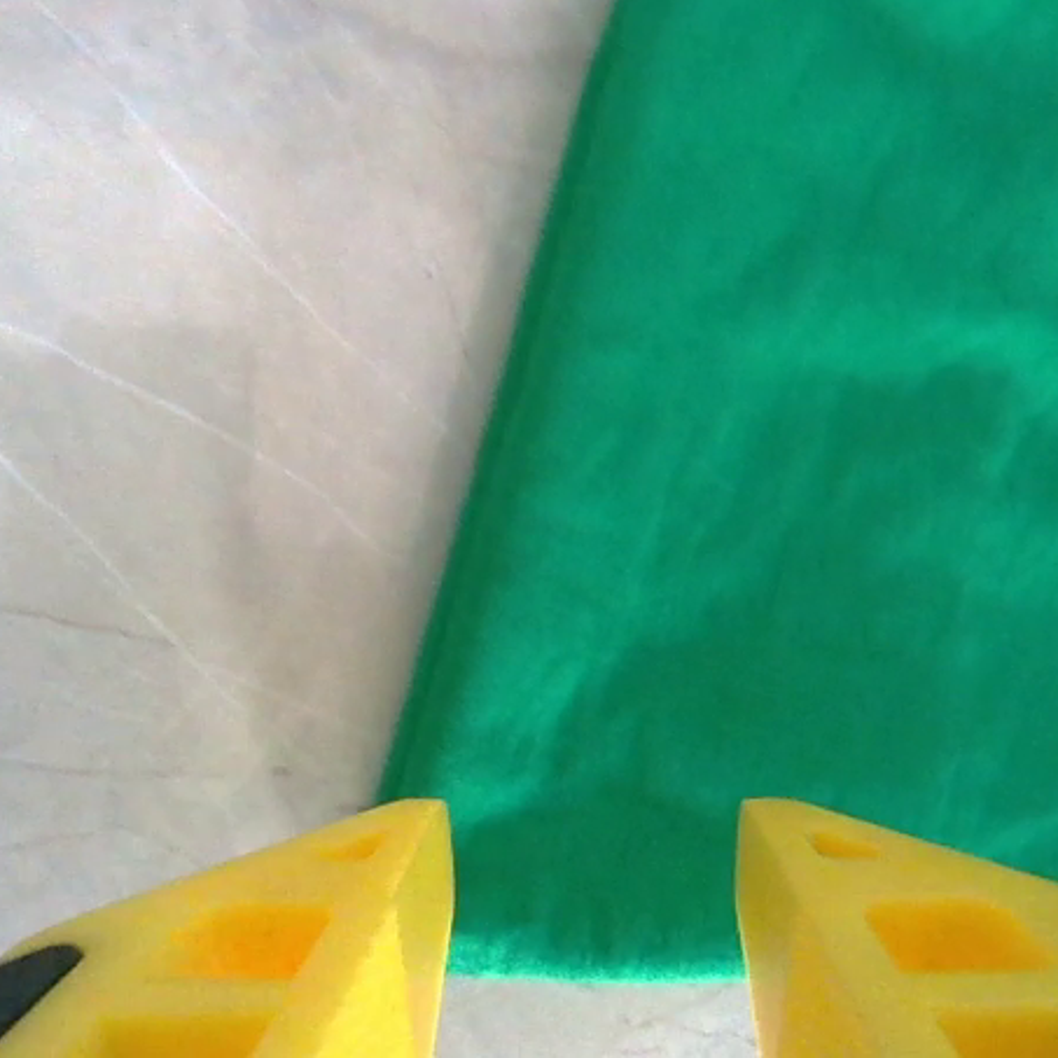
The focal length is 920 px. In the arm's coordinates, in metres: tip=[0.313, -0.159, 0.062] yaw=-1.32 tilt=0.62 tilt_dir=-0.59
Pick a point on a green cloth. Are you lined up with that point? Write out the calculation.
Green cloth: at (909, 496)
Spot straight below the gripper: (467, 745)
Offset right in the picture: about 0.077 m
Offset up in the picture: about 0.032 m
Picture right, in the arm's axes = (cos(yaw), sin(yaw)) = (cos(-1.32), sin(-1.32)) = (0.248, -0.969)
Picture up, in the arm's axes = (-sin(yaw), cos(yaw)) = (0.969, 0.248)
Move = offset right * picture right + offset up * picture up = 0.077 * (0.248, -0.969) + 0.032 * (0.969, 0.248) = (0.050, -0.067) m
Goal = tip + move = (0.313, -0.159) + (0.050, -0.067) = (0.363, -0.226) m
Distance to move = sqrt(0.050^2 + (-0.067)^2) = 0.084 m
Lined up (within 0.02 m)? 0.084 >= 0.02, so no
